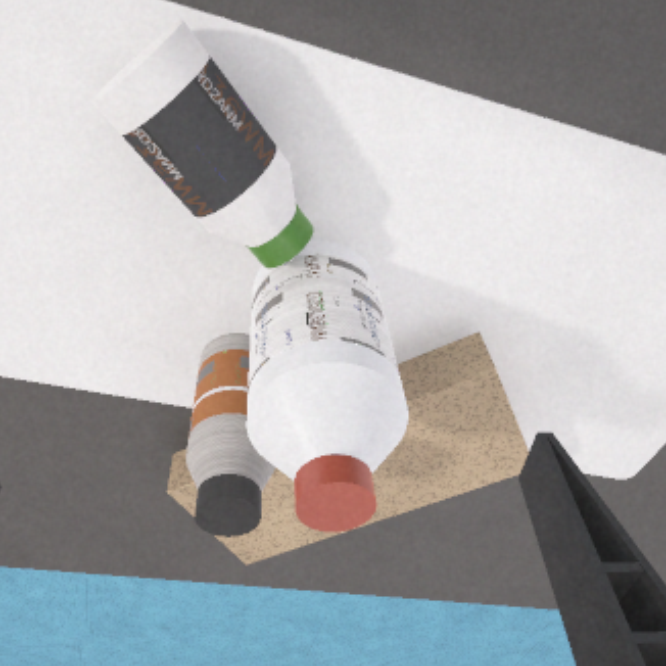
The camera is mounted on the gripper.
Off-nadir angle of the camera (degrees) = 38
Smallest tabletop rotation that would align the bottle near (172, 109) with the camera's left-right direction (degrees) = 57
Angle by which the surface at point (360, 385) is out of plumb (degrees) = 37
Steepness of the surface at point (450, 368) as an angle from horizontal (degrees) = 90
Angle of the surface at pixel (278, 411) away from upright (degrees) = 37
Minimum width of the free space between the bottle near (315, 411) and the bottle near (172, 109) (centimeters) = 1.1
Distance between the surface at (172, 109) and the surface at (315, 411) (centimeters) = 12.3
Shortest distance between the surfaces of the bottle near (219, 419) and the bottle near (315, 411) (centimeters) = 0.8
